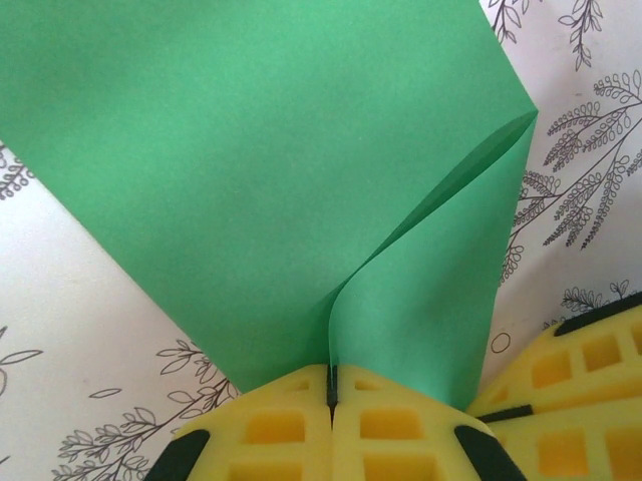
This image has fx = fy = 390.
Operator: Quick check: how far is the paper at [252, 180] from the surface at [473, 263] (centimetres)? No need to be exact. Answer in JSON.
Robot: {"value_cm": 6}
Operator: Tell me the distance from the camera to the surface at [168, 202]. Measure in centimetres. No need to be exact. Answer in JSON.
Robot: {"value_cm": 8}
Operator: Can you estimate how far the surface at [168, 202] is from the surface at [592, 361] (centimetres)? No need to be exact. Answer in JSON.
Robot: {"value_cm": 10}
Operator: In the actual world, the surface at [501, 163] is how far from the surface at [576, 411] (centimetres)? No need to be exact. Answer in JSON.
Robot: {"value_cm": 6}
